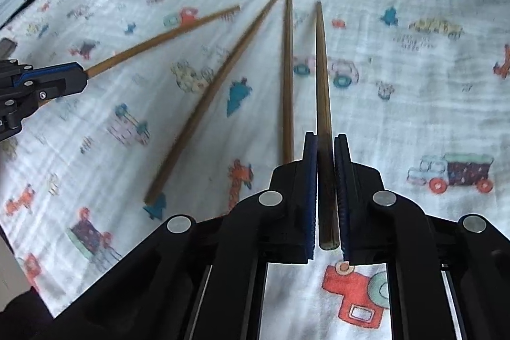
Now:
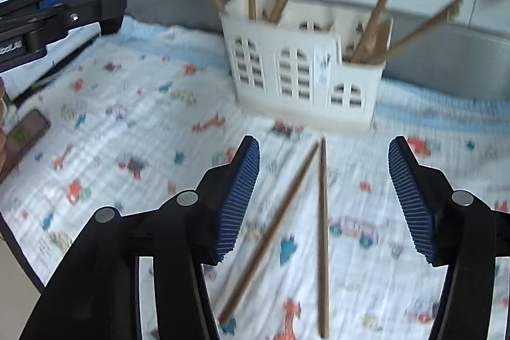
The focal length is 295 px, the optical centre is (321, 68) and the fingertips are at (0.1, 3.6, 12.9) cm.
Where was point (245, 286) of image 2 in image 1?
[182, 148]
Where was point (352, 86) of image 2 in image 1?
out of view
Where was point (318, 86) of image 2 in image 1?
out of view
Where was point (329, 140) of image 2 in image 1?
out of view
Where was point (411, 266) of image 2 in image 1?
[408, 111]
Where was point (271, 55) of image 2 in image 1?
out of view
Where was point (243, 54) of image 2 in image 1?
out of view
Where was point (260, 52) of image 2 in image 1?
out of view
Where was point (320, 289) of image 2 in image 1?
[280, 143]
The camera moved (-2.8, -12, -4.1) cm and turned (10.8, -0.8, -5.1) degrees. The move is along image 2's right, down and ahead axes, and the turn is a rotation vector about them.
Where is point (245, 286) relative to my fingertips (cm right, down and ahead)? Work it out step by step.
In image 1: (182, 148)
Lens distortion: too large to triangulate
Depth by eye ≈ 20.4 cm
Right of the camera ≈ -6.8 cm
Down from the camera ≈ 19.6 cm
Offset = (right, down, depth) − fingertips = (-6.8, 19.6, 20.4) − (0.1, 3.6, 12.9) = (-6.9, 16.0, 7.5) cm
Is that point where the fingertips would close? no
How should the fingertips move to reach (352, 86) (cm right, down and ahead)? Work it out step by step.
In image 1: out of view, so can't triangulate
Depth by eye ≈ 32.9 cm
Right of the camera = (x − centre x) × depth / focal length = (352 − 321) × 32.9 / 295 = 3.5 cm
Down from the camera = (y − centre y) × depth / focal length = (86 − 68) × 32.9 / 295 = 2.0 cm
Offset = (right, down, depth) − fingertips = (3.5, 2.0, 32.9) − (0.1, 3.6, 12.9) = (3.4, -1.6, 20.0) cm
Is that point where the fingertips would close? no
